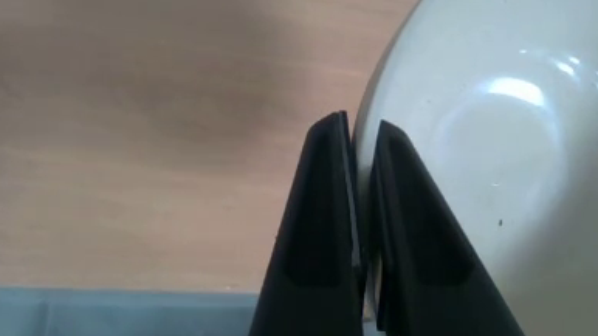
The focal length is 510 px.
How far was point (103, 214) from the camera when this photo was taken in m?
0.293

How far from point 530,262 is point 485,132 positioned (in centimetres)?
4.9

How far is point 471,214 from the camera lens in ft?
0.548

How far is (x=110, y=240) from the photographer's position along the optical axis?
291 millimetres

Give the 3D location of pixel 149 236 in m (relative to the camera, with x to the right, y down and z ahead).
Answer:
(-0.087, 0.040, 0.297)

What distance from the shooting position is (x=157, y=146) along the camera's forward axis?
1.019 feet

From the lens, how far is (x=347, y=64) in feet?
1.168

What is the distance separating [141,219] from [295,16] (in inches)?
6.74

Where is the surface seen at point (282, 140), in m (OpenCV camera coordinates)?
(-0.010, -0.019, 0.333)

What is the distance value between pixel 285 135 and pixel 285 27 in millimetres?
78

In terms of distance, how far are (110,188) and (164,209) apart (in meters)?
0.033

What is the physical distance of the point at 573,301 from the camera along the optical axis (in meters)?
0.164

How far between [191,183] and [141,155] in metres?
0.034

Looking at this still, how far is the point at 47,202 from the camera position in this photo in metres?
0.287

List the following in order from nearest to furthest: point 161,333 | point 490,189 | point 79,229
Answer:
point 490,189 → point 79,229 → point 161,333

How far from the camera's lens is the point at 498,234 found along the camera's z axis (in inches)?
6.70

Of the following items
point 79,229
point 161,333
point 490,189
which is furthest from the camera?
point 161,333

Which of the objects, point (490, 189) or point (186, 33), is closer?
point (490, 189)

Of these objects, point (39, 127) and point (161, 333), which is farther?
point (161, 333)

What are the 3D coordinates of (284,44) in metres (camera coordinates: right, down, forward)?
(-0.010, -0.086, 0.346)

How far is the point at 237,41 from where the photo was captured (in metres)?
0.337

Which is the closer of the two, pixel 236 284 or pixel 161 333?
pixel 236 284

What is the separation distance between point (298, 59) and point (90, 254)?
0.180 meters
